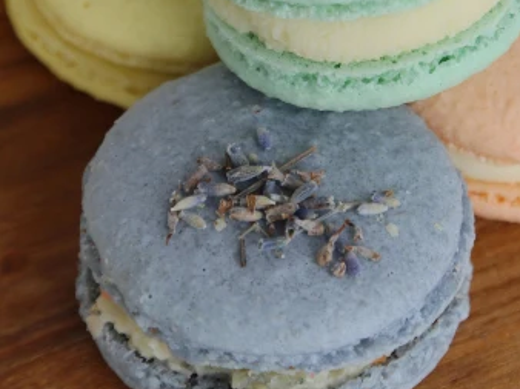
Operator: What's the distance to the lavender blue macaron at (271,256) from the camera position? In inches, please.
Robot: 8.6 in
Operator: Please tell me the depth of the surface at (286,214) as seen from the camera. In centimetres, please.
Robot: 22.0 cm
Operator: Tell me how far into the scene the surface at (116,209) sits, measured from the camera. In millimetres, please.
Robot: 225 mm
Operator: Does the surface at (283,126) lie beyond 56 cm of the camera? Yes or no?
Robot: no
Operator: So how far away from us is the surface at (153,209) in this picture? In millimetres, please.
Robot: 224 mm
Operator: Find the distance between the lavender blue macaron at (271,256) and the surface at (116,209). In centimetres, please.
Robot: 2.1 cm
